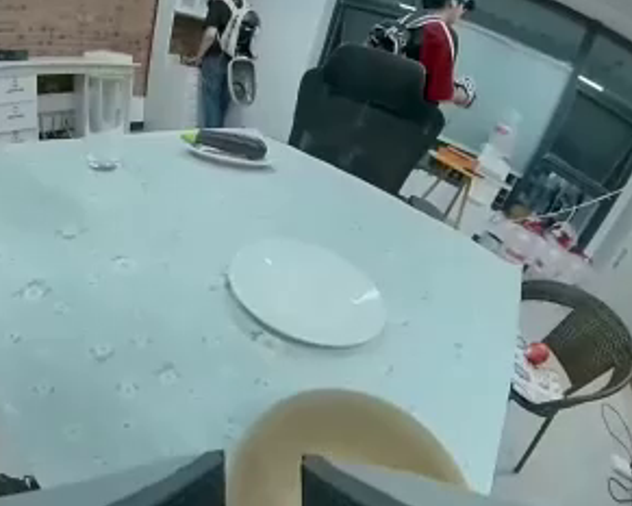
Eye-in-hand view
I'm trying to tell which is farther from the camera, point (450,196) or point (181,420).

Point (450,196)

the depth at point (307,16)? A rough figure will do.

3.4 m

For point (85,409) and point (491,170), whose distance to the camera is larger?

Point (491,170)

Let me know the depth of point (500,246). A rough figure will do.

3.0 m

